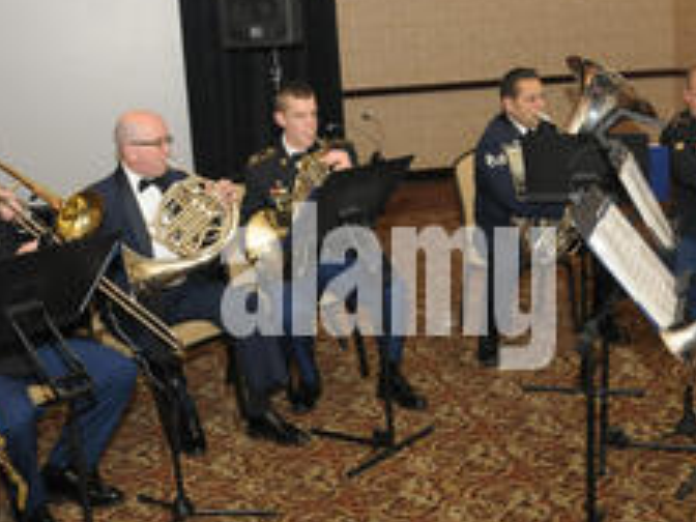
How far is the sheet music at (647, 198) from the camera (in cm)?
352.2
